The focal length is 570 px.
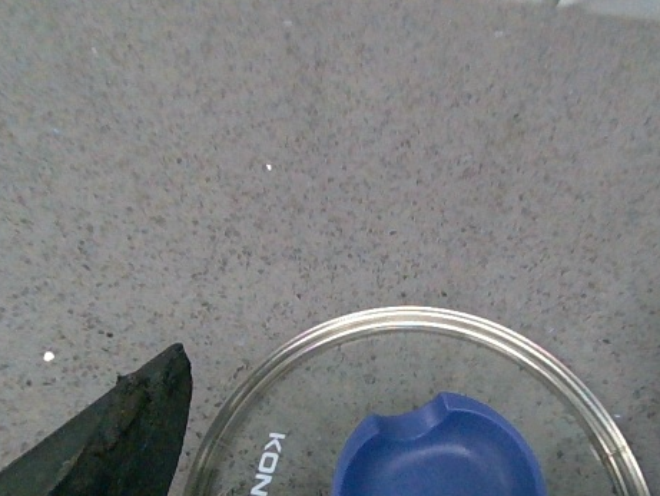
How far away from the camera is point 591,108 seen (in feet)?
1.061

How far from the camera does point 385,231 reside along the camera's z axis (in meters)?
0.271

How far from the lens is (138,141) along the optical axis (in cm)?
30.9

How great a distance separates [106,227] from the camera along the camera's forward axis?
0.904 ft

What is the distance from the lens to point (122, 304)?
0.250m

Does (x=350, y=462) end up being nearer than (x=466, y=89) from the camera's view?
Yes

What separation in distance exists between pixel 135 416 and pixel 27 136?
278mm

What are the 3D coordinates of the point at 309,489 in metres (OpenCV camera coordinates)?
(-0.007, 0.086, 0.201)

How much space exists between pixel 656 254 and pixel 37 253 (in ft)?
0.947

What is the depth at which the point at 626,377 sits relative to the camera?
22.6 centimetres

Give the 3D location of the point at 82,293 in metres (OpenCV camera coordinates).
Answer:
(-0.107, 0.020, 0.254)

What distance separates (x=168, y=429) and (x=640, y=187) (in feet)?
0.913

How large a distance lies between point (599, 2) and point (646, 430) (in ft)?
0.956

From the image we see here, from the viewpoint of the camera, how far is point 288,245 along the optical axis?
26.7cm

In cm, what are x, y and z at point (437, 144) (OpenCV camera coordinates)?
(5.8, -5.6, 30.6)

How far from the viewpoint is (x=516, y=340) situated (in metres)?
0.231

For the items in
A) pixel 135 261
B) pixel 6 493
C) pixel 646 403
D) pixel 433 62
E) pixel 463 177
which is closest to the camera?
pixel 6 493

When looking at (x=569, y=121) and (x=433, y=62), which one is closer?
(x=569, y=121)

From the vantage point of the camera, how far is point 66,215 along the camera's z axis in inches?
11.03

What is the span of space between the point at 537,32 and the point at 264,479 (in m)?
0.319

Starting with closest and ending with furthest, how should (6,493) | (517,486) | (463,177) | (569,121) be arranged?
1. (6,493)
2. (517,486)
3. (463,177)
4. (569,121)

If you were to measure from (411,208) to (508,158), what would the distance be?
0.066m

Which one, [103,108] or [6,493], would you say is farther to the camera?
[103,108]
